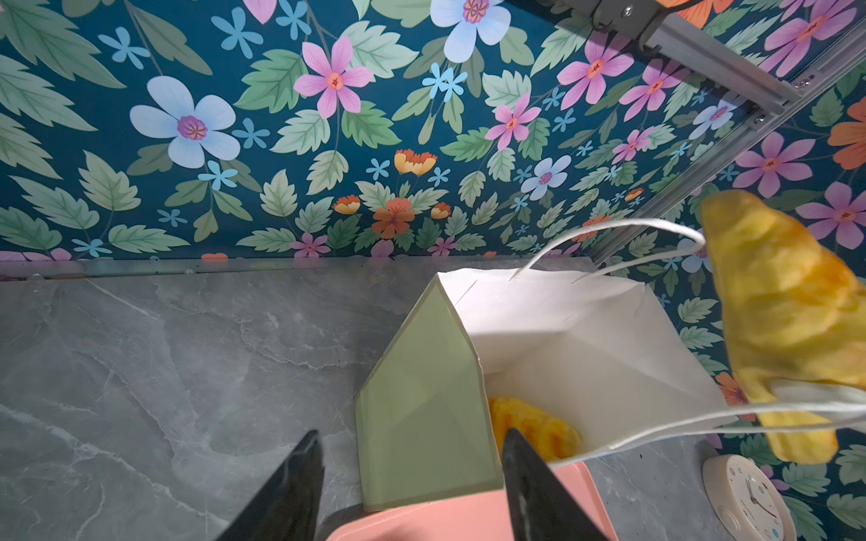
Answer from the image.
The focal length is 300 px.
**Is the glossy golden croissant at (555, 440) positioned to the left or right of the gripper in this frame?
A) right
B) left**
A)

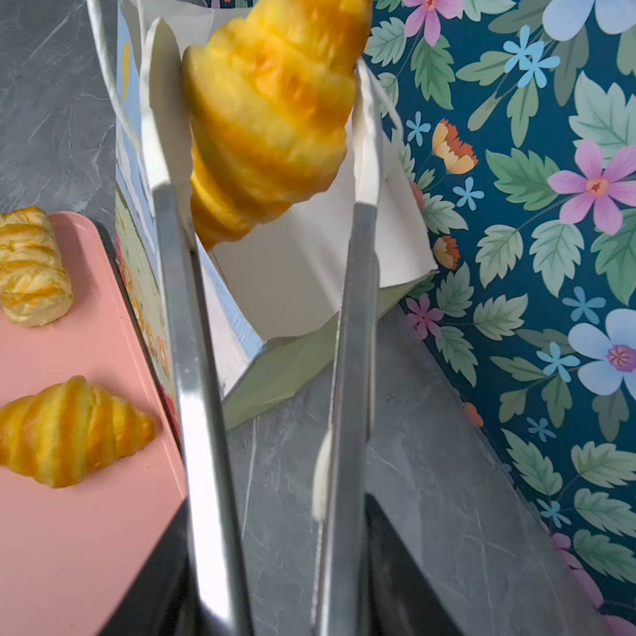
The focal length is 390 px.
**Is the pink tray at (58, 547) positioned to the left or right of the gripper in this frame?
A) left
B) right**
A)

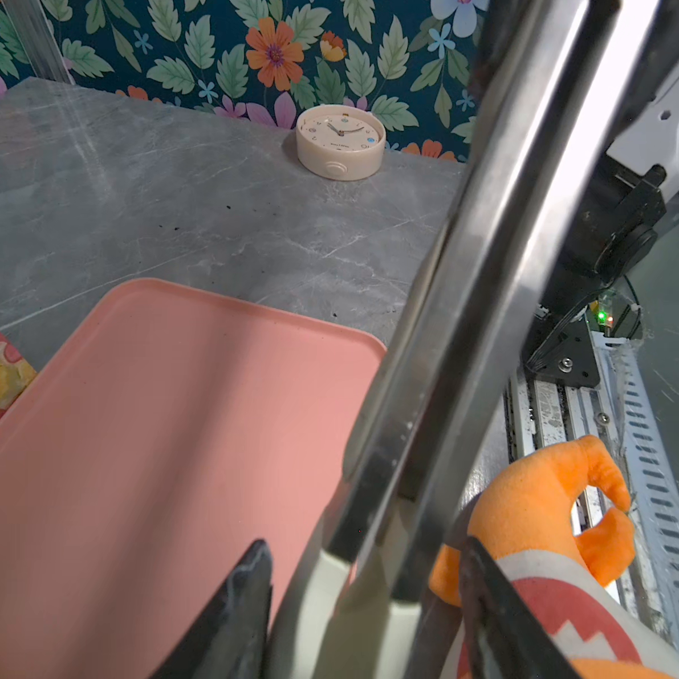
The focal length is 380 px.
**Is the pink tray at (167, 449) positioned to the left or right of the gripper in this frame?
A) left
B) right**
A)

